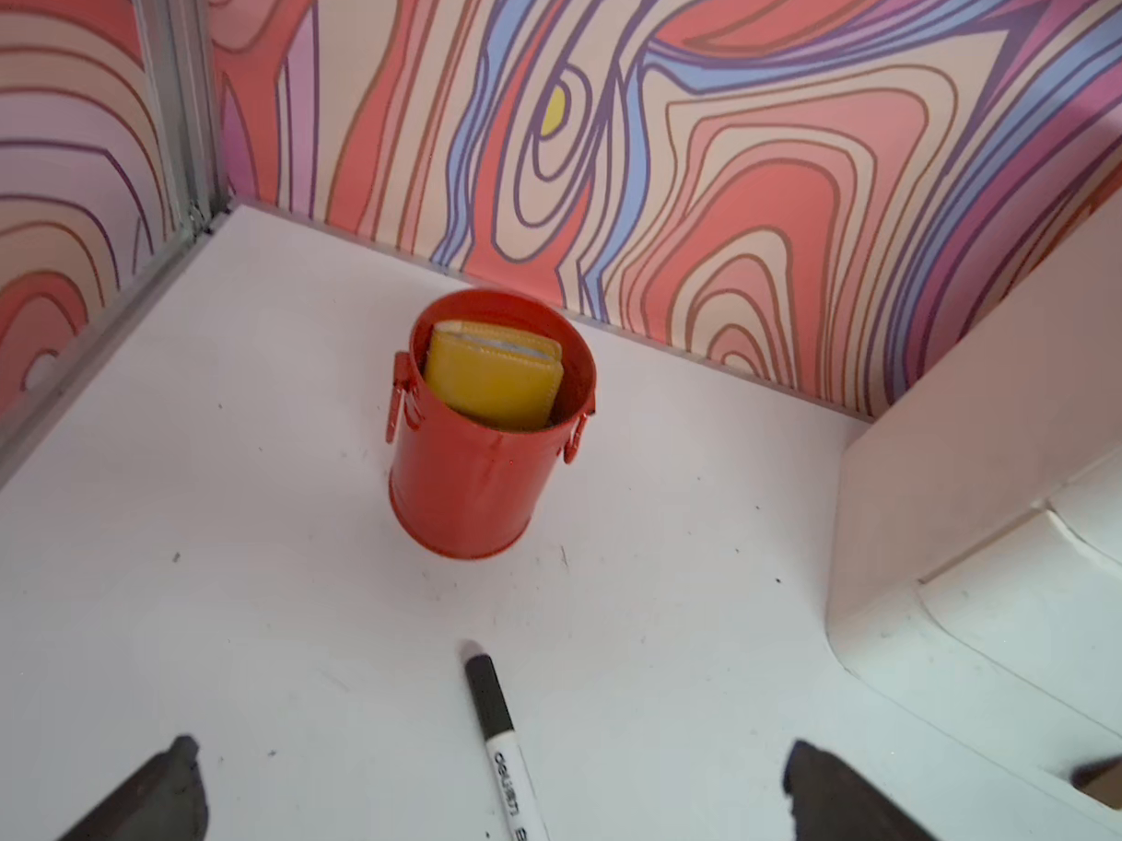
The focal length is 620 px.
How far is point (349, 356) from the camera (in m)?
0.430
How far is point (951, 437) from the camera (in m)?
0.354
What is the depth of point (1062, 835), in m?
0.340
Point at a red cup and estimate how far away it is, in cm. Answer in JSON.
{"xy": [468, 472], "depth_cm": 30.2}
